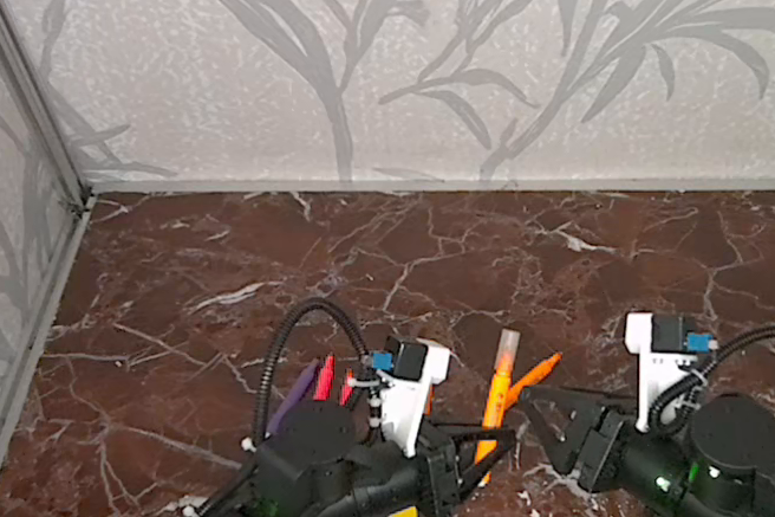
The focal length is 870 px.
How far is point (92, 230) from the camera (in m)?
1.196
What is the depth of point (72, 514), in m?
0.934
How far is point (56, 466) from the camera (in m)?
0.967
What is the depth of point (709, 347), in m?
0.655
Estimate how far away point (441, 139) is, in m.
1.223
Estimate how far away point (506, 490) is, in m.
0.948
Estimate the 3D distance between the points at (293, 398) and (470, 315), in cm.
24.5
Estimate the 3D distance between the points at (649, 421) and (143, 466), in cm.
59.1
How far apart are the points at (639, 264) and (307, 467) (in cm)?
67.1
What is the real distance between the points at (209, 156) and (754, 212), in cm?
77.4
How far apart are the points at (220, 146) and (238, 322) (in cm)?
28.0
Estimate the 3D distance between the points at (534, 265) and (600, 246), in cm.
9.7
